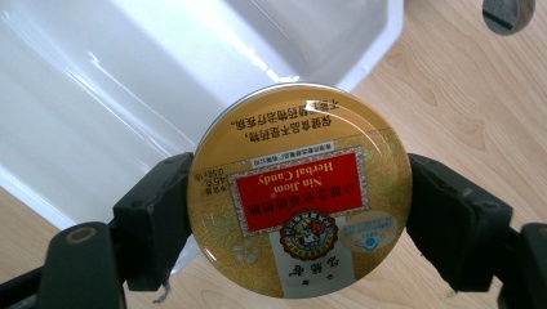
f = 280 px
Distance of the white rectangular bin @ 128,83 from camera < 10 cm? No
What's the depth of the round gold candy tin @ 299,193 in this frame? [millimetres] 81 mm.
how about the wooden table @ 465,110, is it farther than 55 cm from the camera No
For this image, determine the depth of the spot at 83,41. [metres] Roughly 0.227 m from the viewpoint.
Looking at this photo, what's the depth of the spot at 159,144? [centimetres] Close to 24.3 cm.
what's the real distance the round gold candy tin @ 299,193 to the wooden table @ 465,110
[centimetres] Approximately 25.3 cm.
